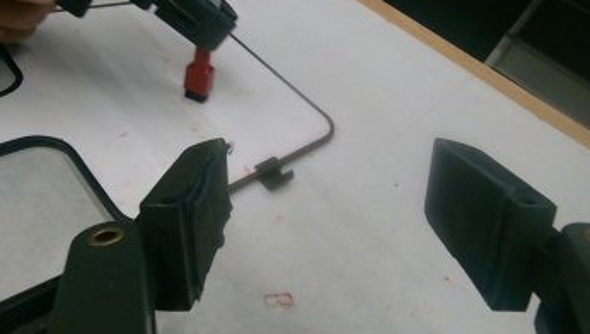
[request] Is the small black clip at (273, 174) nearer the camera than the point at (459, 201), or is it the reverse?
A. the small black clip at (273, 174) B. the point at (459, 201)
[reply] B. the point at (459, 201)
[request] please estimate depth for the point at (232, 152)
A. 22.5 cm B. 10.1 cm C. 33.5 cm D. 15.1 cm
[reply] A. 22.5 cm
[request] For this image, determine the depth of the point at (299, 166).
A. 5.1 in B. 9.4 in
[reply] B. 9.4 in
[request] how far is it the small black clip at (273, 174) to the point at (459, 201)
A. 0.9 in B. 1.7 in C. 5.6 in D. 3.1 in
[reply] C. 5.6 in
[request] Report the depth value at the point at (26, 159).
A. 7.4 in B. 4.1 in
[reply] A. 7.4 in
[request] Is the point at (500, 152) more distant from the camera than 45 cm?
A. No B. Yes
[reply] A. No
